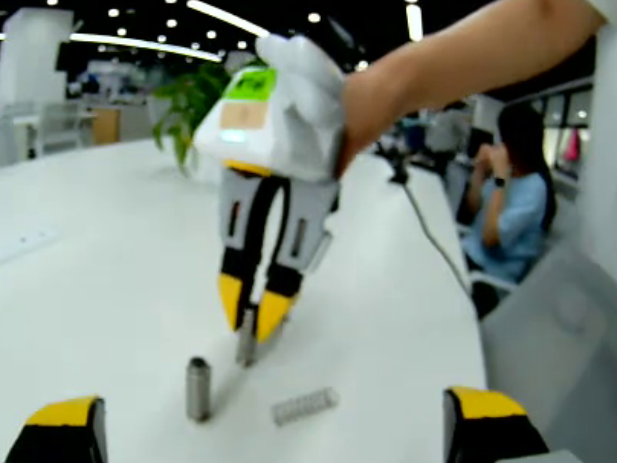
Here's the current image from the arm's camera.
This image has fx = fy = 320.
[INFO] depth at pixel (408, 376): 0.274 metres
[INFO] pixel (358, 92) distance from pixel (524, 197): 1.019 metres
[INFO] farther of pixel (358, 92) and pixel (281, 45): pixel (358, 92)
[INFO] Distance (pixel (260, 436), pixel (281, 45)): 0.239 metres
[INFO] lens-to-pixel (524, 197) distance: 0.937 metres
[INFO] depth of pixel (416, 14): 3.696 metres
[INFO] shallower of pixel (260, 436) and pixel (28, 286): pixel (260, 436)
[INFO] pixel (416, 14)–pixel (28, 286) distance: 5.040 metres
